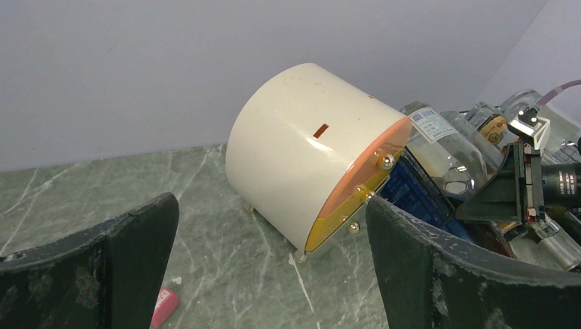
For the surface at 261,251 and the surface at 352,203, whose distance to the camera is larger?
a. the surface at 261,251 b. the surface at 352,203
a
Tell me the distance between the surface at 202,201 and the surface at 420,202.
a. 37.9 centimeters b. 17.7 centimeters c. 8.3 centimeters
a
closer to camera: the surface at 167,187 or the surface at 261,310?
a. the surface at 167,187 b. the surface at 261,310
b
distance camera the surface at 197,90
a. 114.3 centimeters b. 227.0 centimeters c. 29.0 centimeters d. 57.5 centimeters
d
